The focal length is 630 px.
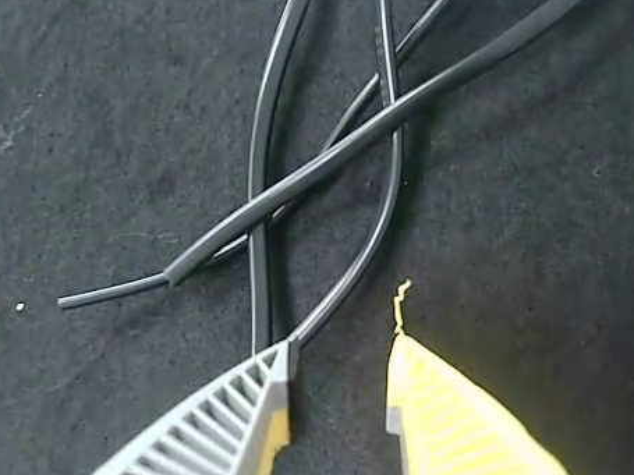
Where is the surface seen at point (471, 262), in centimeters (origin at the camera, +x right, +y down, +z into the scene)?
(3.5, 0.6, 14.5)

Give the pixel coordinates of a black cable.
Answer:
(261, 181)

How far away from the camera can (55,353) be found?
174 millimetres

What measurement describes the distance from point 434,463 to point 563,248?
0.07 m

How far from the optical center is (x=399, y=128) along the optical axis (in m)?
0.15

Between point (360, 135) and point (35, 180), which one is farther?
point (35, 180)

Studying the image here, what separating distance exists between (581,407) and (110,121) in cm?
14.2

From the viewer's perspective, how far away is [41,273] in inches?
7.09

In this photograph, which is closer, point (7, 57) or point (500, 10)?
point (500, 10)

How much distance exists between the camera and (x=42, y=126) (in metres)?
0.19

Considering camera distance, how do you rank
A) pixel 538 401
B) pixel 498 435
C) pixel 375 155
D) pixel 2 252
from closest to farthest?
pixel 498 435 → pixel 538 401 → pixel 375 155 → pixel 2 252

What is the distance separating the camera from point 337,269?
6.07 inches

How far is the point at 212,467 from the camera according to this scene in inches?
3.60

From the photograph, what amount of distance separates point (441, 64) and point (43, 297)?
12.4 centimetres

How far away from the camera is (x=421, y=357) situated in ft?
0.40

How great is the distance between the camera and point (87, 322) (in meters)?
0.17

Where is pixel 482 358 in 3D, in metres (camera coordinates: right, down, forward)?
(0.037, 0.027, 0.140)
